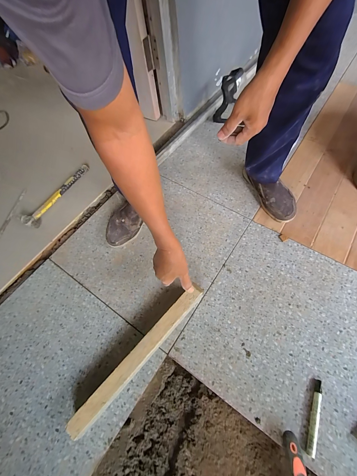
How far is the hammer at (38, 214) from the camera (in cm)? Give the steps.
Edge pixels: (20, 222), (88, 166)
Physical span parallel to the image plane ~ 33.3 cm
Span in the image = sqrt((88 - 20)**2 + (222 - 166)**2) = 88 px
Focal length ~ 210 px
Distance from the camera = focal length * physical span / span in the image = 210 * 33.3 / 88 = 79.5 cm
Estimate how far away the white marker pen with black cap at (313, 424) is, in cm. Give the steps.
Edge pixels: (318, 379), (310, 457)
Physical span parallel to the image plane ~ 17.6 cm
Span in the image = sqrt((318 - 310)**2 + (457 - 379)**2) = 78 px
Distance from the camera = focal length * physical span / span in the image = 210 * 17.6 / 78 = 47.4 cm
